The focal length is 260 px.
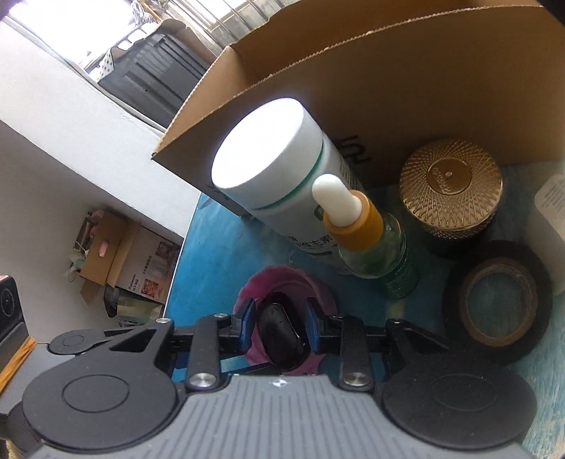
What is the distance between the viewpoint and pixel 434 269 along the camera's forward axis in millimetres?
131

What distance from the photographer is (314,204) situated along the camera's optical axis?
104 millimetres

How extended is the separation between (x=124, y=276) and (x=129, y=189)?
385 millimetres

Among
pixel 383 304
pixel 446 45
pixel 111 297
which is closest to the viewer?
pixel 446 45

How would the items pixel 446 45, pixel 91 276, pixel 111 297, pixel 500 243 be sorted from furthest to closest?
pixel 111 297
pixel 91 276
pixel 500 243
pixel 446 45

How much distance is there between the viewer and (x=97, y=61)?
975 mm

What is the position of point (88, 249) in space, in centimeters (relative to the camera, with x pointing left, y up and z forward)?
(77.7, -3.3, 86.0)

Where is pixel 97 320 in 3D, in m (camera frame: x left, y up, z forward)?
(0.961, -0.414, 1.098)

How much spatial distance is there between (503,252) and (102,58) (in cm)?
181.1

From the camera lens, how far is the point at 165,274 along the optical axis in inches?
42.94

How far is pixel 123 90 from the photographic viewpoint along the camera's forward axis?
74.2cm

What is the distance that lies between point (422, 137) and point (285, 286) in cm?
11.7

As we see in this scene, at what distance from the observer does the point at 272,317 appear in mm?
130

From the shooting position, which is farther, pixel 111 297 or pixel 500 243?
pixel 111 297

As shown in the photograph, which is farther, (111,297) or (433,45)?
(111,297)

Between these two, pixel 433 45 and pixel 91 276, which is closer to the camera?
pixel 433 45

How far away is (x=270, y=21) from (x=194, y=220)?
26.7cm

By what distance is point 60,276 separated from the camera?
3.140 feet

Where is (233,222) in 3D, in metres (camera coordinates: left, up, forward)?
(0.048, 0.019, 0.267)

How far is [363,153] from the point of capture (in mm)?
147

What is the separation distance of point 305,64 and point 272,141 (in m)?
0.045

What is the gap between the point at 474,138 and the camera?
110mm

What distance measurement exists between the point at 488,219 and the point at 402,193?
0.045 m
